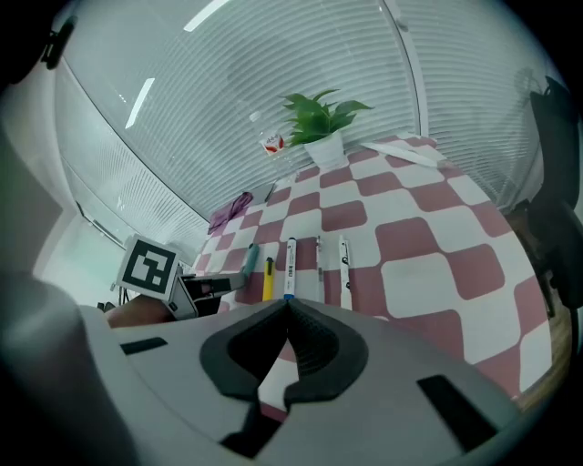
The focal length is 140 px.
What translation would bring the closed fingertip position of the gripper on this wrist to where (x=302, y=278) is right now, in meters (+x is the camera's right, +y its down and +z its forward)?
(0.027, 0.024, 0.107)

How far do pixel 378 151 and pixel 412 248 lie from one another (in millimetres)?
303

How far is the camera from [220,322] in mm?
64

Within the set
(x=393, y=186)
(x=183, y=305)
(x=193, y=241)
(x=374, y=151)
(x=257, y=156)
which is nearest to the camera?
(x=183, y=305)

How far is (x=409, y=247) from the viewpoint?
0.155 meters

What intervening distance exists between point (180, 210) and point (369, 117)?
41.28 inches

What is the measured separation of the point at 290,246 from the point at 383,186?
223 mm

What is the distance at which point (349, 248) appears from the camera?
0.205 meters

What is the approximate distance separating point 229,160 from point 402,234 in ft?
1.965

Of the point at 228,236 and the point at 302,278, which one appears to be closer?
the point at 302,278

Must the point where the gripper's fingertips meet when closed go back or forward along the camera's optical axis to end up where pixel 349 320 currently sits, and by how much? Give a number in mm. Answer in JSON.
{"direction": "back", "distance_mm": 38}

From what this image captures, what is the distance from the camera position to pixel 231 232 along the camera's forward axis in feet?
1.424

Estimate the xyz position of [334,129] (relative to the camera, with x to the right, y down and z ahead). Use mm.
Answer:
(107, -245, 279)

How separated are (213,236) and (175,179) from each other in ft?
1.363

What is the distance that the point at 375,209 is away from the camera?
0.719 ft

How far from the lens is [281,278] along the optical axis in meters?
0.235

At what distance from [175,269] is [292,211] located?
0.266 meters

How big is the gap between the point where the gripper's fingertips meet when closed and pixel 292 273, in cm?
11.0

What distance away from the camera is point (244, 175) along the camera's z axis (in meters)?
0.545

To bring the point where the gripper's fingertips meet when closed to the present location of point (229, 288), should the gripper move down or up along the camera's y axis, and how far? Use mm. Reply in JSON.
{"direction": "down", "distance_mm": 39}

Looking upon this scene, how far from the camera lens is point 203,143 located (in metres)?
0.433

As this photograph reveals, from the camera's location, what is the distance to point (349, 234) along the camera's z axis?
8.64 inches

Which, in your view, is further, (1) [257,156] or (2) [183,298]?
(1) [257,156]

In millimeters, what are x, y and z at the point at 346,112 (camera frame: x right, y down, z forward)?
(122, -258, 231)

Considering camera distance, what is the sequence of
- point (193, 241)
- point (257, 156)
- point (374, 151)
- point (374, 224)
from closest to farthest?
point (374, 224) → point (374, 151) → point (257, 156) → point (193, 241)

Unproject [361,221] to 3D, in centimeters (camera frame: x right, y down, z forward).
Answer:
(12.2, -1.7, 22.1)

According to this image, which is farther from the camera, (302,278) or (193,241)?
(193,241)
